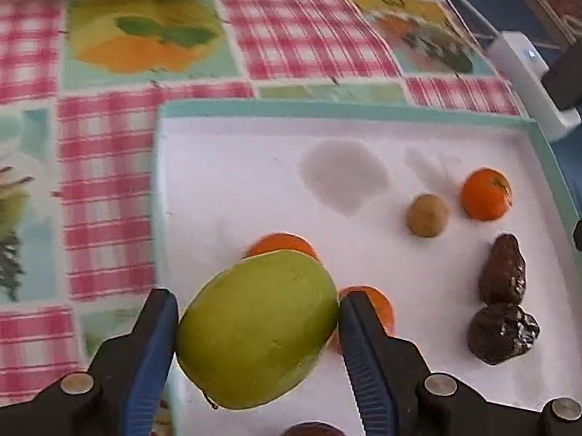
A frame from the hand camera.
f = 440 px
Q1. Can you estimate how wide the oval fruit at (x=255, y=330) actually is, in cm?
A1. 4.7 cm

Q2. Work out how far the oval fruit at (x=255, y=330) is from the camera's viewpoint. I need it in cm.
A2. 10.5 cm

